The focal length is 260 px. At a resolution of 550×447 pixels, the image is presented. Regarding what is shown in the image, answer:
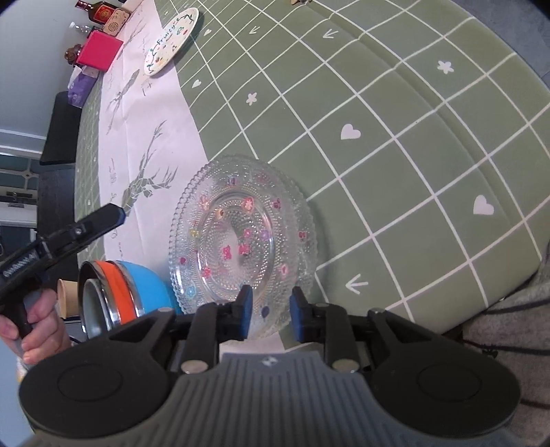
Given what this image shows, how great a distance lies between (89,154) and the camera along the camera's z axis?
529 mm

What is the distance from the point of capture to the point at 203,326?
7.4cm

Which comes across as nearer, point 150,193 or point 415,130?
point 415,130

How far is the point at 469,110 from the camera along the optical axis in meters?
0.121

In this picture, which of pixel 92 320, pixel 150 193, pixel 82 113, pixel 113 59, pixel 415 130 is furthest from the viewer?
pixel 82 113

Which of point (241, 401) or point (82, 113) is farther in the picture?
point (82, 113)

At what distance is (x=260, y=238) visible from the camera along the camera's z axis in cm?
16.4

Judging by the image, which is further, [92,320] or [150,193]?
[150,193]

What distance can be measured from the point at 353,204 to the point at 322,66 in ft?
0.409

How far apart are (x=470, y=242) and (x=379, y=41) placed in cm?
17.1

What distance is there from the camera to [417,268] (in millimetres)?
144

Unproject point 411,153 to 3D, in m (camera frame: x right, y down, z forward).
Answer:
(0.094, -0.052, 0.148)

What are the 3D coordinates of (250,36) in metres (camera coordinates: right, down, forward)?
(-0.023, -0.226, 0.236)

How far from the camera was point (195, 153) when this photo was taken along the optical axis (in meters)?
0.267

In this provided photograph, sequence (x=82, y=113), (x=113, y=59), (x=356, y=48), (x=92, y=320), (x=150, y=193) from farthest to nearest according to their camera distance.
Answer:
(x=82, y=113) → (x=113, y=59) → (x=150, y=193) → (x=92, y=320) → (x=356, y=48)

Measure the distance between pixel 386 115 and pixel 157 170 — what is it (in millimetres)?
276

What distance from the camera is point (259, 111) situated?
221 mm

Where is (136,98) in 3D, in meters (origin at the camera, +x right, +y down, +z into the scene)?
(-0.247, -0.245, 0.381)

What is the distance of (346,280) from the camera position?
17.0cm

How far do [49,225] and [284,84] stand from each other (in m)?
0.728

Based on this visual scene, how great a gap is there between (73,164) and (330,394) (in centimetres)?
94.1

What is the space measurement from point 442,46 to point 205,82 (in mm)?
259

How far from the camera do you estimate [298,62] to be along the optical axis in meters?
0.199
